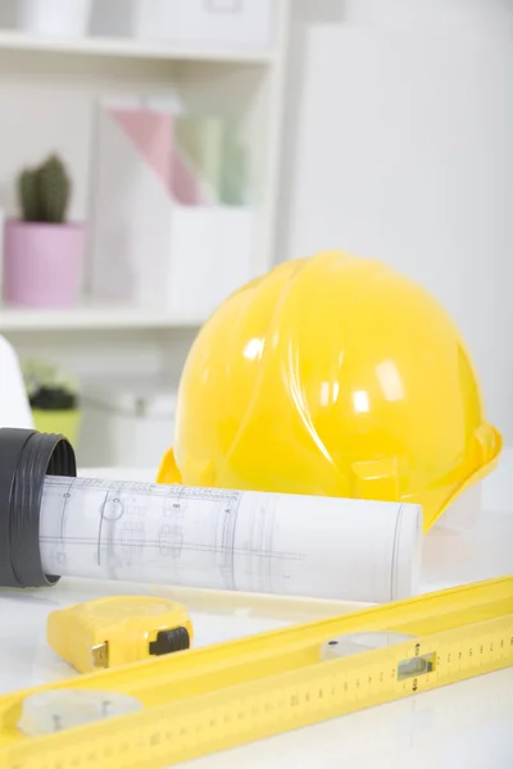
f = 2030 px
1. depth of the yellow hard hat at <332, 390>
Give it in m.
1.53 m.
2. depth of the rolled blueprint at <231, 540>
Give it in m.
1.42 m.
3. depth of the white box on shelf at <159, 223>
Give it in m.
2.46 m.
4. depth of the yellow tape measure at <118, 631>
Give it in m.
1.33 m.
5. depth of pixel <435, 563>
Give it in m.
1.55 m.
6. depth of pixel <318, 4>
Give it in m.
2.63 m.
